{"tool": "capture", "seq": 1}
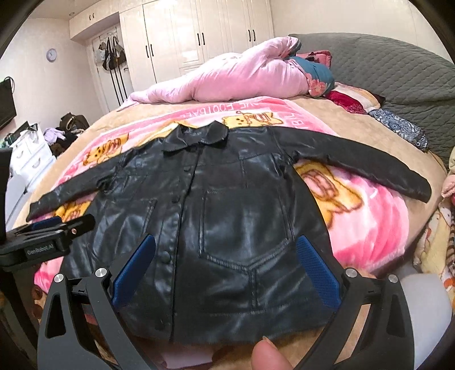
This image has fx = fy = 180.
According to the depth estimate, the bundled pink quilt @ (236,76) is 782mm from the camera.
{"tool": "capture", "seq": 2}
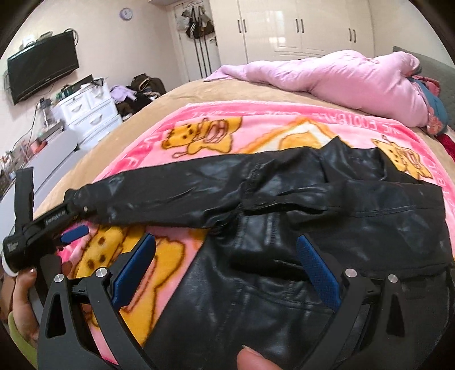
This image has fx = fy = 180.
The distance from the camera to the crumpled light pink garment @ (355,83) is 478mm.
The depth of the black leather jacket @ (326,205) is 191mm.
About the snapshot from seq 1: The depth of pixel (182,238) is 237mm.
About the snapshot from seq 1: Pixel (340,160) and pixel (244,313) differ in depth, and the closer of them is pixel (244,313).
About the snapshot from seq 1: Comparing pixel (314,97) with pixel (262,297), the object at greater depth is pixel (314,97).
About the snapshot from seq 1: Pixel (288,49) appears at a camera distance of 848mm.
